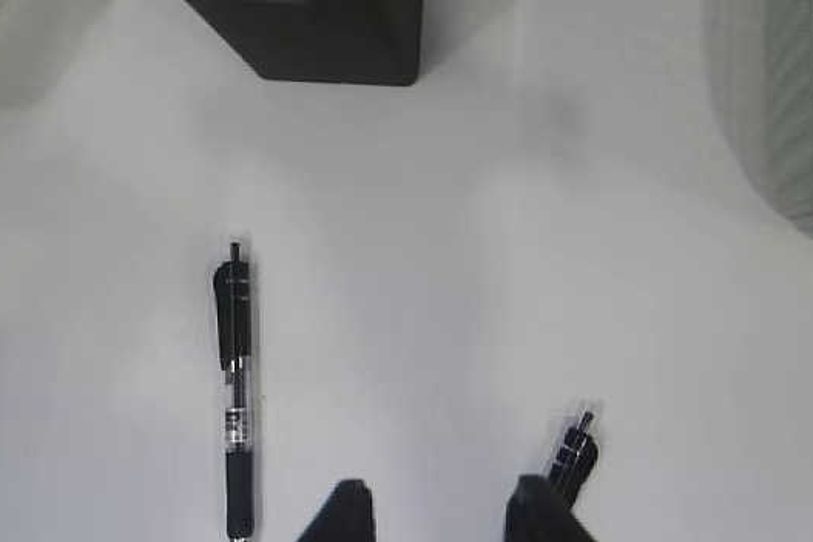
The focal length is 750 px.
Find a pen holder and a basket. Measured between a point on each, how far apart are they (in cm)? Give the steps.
Pen holder: pixel (318, 37), depth ≈ 29.0 cm
Basket: pixel (795, 155), depth ≈ 25.6 cm
Difference in the image plane ≈ 17.4 cm
Depth difference = 29.0 - 25.6 = 3.4 cm
Total distance = √(difference in the image plane² + depth difference²) = √(17.4² + 3.4²) = 17.7 cm
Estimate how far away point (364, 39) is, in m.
0.289
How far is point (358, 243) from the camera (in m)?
0.343
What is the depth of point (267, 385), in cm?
34.7
